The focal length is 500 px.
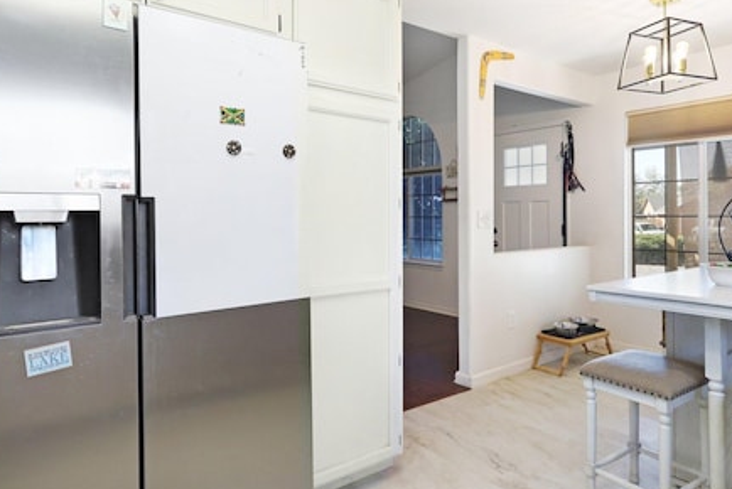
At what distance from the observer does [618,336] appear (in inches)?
166

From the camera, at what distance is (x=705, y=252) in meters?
3.67

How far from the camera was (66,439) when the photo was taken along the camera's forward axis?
1.48 metres

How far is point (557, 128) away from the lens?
184 inches

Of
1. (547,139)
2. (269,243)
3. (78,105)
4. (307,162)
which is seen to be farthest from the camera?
(547,139)

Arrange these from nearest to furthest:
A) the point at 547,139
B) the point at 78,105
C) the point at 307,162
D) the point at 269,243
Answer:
the point at 78,105, the point at 269,243, the point at 307,162, the point at 547,139

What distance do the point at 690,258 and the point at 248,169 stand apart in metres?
3.70

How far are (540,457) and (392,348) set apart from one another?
0.97 meters

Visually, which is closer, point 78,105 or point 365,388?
point 78,105

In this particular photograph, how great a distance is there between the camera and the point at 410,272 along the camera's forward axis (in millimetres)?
6577

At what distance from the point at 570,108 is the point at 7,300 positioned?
4.44 metres

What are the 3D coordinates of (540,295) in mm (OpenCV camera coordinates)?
(1464, 427, 4019)

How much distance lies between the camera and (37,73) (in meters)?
1.42

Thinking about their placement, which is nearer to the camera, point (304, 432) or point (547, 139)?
point (304, 432)

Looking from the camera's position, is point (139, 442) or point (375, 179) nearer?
point (139, 442)

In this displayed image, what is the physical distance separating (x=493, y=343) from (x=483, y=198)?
3.59ft

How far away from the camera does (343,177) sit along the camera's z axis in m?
2.27

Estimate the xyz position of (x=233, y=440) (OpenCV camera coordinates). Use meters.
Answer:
(-0.41, 0.62, 1.71)

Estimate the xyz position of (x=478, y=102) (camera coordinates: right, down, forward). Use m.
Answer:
(0.83, -1.05, 3.54)

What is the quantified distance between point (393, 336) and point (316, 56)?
1348 mm

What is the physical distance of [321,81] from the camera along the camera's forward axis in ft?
7.13

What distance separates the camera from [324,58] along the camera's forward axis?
7.17 ft

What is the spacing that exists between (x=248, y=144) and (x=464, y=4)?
6.30 ft
